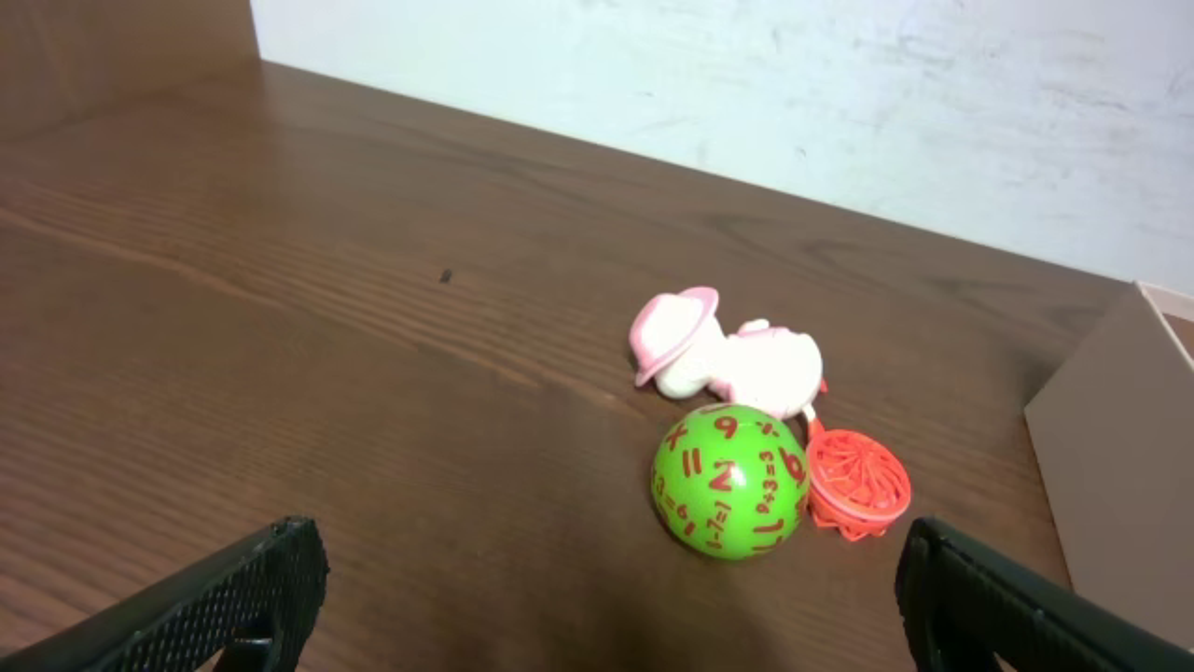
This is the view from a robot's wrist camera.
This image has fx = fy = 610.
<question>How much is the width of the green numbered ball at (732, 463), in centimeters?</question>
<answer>around 6.1 centimeters</answer>
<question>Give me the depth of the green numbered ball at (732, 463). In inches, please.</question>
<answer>around 9.3 inches</answer>
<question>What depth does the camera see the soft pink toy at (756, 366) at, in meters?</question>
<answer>around 0.323 meters</answer>
